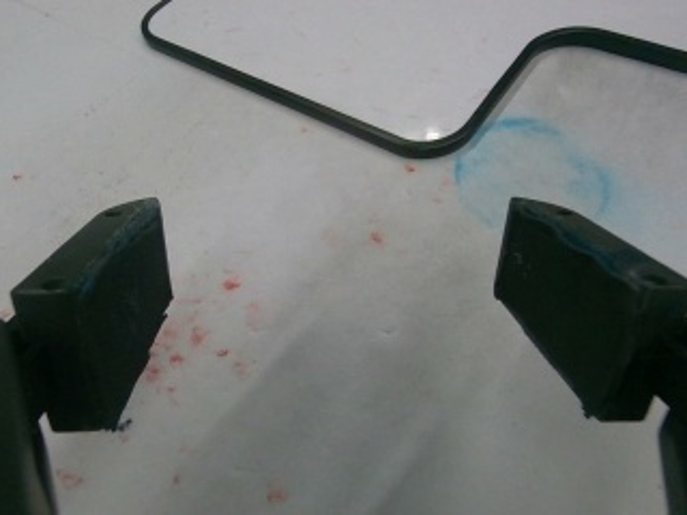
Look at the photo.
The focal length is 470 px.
From the look of it, pixel <132, 140> is 17.2 centimetres from the camera.
Pixel <80, 200> lies at roughly 15.8 centimetres from the camera.
Going straight from pixel <286, 200> to pixel <529, 185> covers 7.6 centimetres.
Pixel <185, 56> lies at roughly 19.2 centimetres from the camera.
Along the optical axis, pixel <529, 185> lies beyond pixel <612, 243> by 6.5 centimetres.
The camera sees pixel <432, 101> at a depth of 16.6 centimetres.
Measured from the camera, pixel <286, 200> is 15.2 centimetres away.
